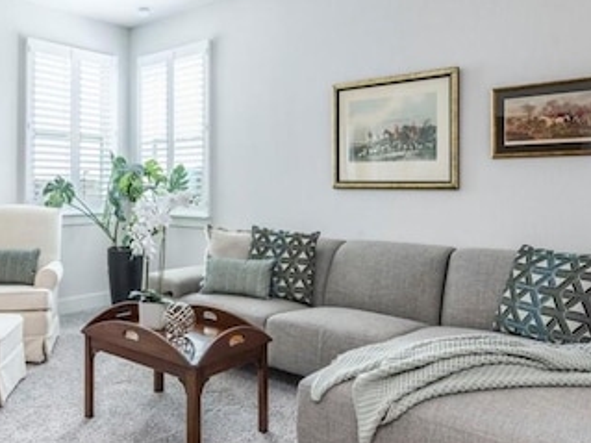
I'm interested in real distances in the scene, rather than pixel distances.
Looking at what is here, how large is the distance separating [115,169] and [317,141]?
72.7 inches

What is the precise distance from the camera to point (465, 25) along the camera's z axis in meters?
3.55

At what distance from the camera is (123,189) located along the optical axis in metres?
4.63

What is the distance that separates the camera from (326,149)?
4.17 metres

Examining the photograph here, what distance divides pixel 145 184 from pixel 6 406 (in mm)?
2408

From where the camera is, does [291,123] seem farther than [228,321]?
Yes

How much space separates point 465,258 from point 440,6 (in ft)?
5.14

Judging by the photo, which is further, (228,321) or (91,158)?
(91,158)

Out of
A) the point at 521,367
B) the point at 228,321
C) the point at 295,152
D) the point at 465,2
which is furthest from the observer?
the point at 295,152

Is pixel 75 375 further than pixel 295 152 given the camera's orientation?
No

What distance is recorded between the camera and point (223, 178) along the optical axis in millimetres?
4734

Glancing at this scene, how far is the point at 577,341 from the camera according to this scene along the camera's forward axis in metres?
2.78

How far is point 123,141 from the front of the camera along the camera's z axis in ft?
17.4

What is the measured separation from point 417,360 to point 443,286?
1.34 metres

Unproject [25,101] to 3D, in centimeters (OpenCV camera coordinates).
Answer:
(-231, -103, 443)

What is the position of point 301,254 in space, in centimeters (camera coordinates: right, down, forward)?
(1, 21, 378)

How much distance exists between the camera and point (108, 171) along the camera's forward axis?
17.0 ft

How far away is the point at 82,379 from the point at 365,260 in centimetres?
189

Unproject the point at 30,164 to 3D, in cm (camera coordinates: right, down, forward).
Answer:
(-229, -49, 453)

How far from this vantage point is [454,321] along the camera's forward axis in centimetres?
329

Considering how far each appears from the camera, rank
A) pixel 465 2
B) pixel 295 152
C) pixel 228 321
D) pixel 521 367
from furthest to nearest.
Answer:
pixel 295 152 → pixel 465 2 → pixel 228 321 → pixel 521 367

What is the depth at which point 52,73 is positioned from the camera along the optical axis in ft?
15.2

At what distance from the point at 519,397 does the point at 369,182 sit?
6.89 feet
